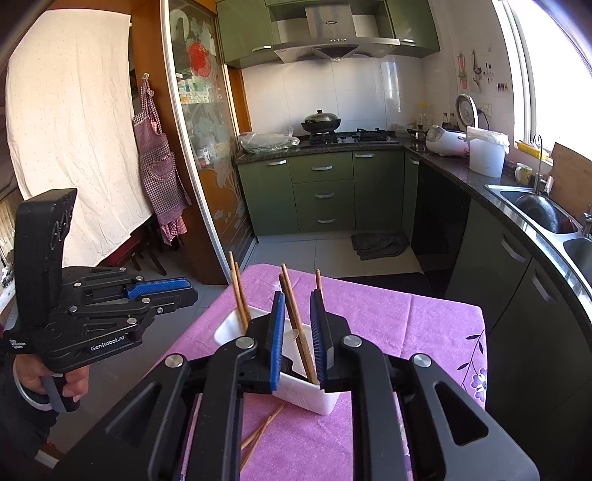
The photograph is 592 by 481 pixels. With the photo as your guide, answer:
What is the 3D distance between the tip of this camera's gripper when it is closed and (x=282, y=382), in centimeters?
13.6

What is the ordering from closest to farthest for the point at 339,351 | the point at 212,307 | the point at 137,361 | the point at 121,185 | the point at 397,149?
the point at 339,351, the point at 212,307, the point at 121,185, the point at 137,361, the point at 397,149

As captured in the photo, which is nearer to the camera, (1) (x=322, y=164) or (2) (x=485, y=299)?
(2) (x=485, y=299)

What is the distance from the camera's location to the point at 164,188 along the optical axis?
1136 millimetres

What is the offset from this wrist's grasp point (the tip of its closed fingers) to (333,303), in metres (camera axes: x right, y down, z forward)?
(0.080, 0.087, 0.327)

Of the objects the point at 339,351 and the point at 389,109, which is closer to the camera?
the point at 339,351

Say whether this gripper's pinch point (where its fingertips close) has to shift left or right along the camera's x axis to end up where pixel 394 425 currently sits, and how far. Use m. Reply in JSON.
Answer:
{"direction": "right", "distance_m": 0.024}

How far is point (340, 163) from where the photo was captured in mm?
1559

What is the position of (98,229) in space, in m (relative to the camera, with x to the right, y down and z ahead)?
(-0.912, -0.067, 0.775)

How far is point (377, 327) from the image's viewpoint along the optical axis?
1.269 feet

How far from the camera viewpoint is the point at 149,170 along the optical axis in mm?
1050

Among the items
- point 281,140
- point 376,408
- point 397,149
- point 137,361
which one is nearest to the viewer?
point 376,408

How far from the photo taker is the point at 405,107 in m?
1.668

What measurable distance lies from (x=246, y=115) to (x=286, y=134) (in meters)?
0.524

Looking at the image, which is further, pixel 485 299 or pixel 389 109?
pixel 389 109

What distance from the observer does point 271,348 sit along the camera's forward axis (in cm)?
7.7

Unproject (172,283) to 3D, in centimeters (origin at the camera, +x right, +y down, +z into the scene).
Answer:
(-11.1, 3.6, 18.6)

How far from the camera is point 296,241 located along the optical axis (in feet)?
6.609

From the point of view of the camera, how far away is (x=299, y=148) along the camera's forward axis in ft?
5.208

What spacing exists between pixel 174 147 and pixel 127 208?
16.83 inches

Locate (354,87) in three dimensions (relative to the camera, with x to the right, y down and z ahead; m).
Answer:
(0.543, -1.419, 1.654)

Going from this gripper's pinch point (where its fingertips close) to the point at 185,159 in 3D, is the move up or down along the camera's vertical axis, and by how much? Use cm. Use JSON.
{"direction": "up", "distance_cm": 49.6}

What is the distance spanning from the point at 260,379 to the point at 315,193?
5.665 feet

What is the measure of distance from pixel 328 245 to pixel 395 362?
72.86 inches

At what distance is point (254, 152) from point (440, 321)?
1.698 meters

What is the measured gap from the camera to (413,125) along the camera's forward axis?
165.3 cm

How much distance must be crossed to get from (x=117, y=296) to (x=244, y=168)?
1.655 metres
